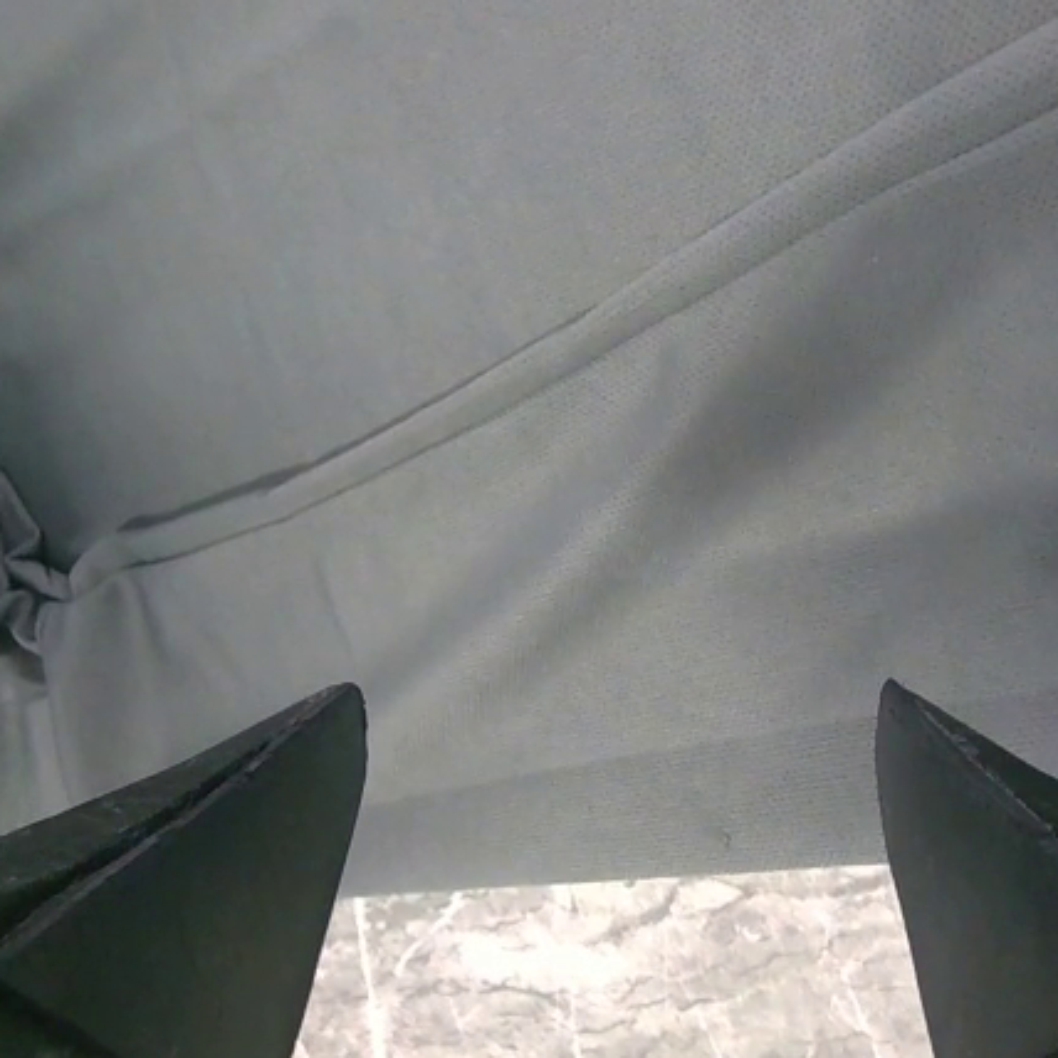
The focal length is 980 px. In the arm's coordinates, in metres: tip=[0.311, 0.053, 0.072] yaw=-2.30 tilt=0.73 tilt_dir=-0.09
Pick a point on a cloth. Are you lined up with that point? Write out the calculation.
Cloth: pixel (606, 381)
Going straight down, the gripper lands at: (768, 598)
Error right in the image: about -0.037 m
Error up in the image: about 0.042 m
Image right, in the arm's axes = (cos(yaw), sin(yaw)) = (cos(-2.30), sin(-2.30)) = (-0.666, -0.746)
Image up, in the arm's axes = (-sin(yaw), cos(yaw)) = (0.746, -0.666)
Move = error right * image right + error up * image up = -0.037 * (-0.666, -0.746) + 0.042 * (0.746, -0.666) = (0.056, 0.000) m
New position = tip + move = (0.311, 0.053) + (0.056, 0.000) = (0.367, 0.053) m
Distance to move = sqrt(0.056^2 + 0.000^2) = 0.056 m
Lined up (within 0.02 m)? 0.056 >= 0.02, so no
